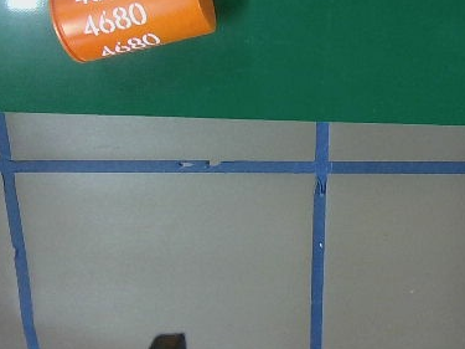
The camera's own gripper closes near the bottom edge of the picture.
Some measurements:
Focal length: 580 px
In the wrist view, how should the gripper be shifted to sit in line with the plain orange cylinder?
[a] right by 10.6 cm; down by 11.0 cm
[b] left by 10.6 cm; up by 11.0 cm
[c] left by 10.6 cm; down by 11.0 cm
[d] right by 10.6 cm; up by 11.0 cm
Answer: [b]
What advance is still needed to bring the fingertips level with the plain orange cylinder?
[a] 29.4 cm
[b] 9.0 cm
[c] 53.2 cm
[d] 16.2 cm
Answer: [d]
